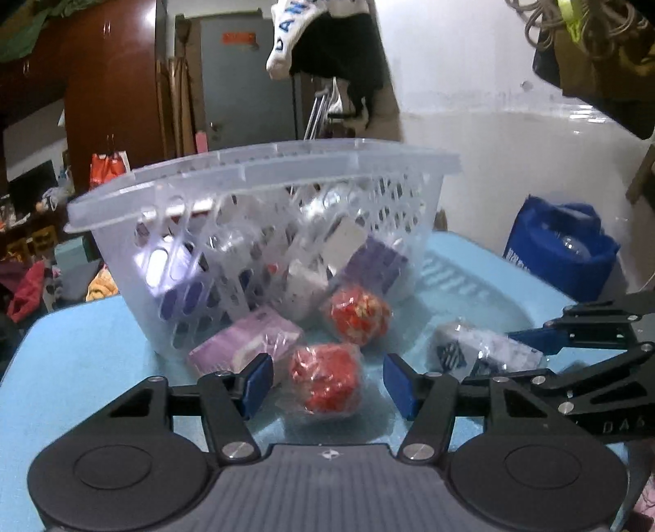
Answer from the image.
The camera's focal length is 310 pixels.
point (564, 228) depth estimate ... 526 mm.
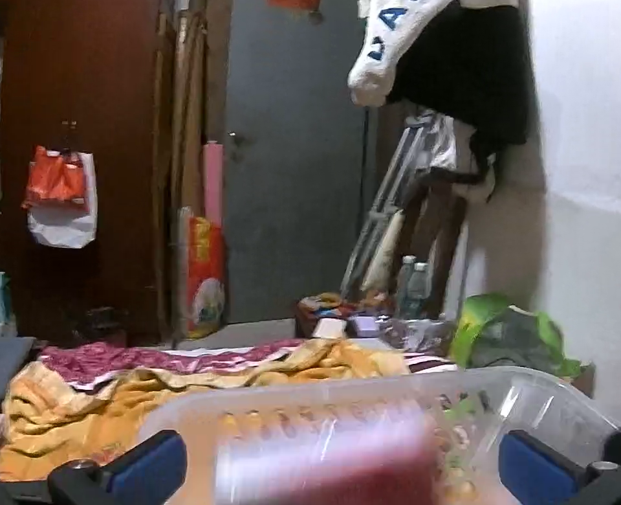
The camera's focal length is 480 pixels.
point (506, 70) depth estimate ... 1106 mm.
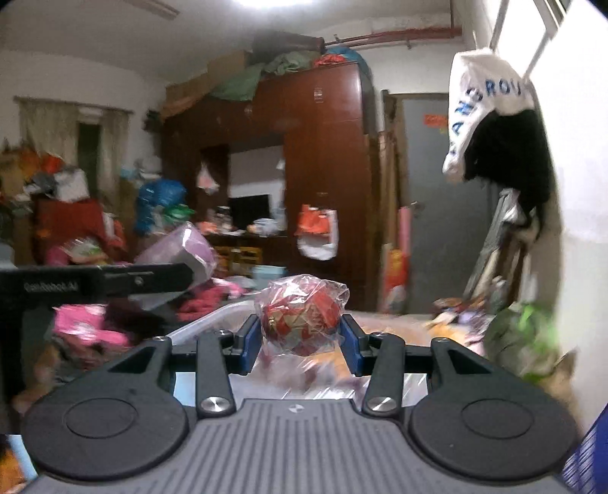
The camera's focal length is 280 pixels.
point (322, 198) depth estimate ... 2425 mm.
